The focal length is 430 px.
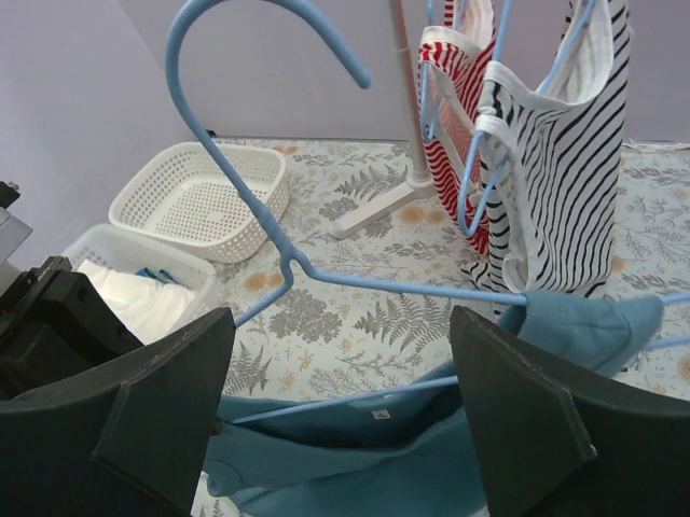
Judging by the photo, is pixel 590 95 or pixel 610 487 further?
pixel 590 95

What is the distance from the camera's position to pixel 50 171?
2.605ft

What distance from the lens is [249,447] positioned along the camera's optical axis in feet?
0.96

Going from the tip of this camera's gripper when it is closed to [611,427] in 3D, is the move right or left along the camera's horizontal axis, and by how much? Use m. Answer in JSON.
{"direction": "right", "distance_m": 0.039}

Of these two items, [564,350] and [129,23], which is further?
[129,23]

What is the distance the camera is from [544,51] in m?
0.63

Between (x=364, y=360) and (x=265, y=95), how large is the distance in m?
0.64

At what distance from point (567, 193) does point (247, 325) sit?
489mm

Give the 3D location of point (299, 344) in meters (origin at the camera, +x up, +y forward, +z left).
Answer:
(-0.119, 0.626, 0.068)

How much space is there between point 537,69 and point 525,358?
27.19 inches

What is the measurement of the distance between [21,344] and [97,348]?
0.04m

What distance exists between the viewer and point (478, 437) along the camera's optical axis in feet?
0.39

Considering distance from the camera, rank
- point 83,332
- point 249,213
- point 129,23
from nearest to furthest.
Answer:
point 83,332 → point 249,213 → point 129,23

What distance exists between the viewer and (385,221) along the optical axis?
724mm

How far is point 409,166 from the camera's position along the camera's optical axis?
79.1 centimetres

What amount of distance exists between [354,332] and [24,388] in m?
0.46

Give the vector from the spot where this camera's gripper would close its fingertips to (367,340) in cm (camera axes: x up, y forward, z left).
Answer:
(-9.0, 44.8, -3.2)

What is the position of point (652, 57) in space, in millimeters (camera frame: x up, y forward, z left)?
(290, 591, -434)

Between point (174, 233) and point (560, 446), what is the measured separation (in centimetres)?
88.1

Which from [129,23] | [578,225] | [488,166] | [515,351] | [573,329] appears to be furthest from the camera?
[129,23]

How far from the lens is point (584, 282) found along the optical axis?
1.564 ft

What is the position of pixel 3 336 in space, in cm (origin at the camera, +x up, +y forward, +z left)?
(-3.2, 18.3, 15.0)

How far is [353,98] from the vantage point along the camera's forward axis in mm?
838

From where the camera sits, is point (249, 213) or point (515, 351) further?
point (249, 213)

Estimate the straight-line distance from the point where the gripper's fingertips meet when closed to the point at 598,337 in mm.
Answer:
116

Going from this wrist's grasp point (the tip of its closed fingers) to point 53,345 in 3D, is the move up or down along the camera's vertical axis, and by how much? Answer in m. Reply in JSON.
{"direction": "down", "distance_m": 0.019}

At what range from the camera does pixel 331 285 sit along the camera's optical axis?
67.2 cm
